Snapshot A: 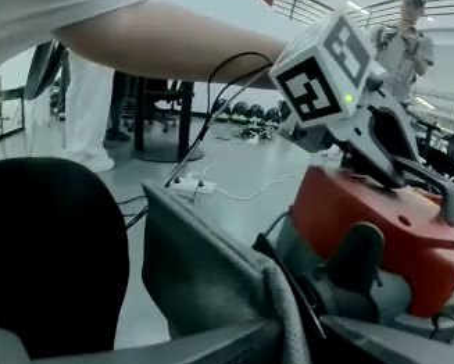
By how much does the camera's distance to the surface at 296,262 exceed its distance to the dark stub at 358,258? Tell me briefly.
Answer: By about 90 mm.
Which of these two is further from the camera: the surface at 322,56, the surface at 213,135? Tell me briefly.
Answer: It would be the surface at 213,135.
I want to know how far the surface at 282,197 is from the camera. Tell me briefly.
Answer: Depth: 1196 mm.
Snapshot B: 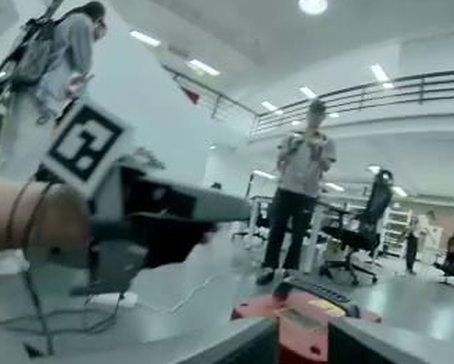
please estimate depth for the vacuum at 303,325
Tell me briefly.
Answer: Maybe 215 mm.
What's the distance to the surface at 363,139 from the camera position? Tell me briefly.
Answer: Its depth is about 3697 mm.
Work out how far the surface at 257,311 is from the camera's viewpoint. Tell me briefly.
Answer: Somewhere near 256 mm.
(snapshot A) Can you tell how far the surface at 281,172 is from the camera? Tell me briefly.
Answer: Its depth is about 1634 mm.
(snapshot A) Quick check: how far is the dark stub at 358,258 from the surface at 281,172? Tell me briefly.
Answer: Straight line: 1565 mm.
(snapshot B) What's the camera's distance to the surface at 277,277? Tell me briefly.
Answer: Estimated at 1740 mm.
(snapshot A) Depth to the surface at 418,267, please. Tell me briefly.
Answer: It's about 109 mm away.
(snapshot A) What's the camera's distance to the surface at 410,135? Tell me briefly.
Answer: 188 mm or so.
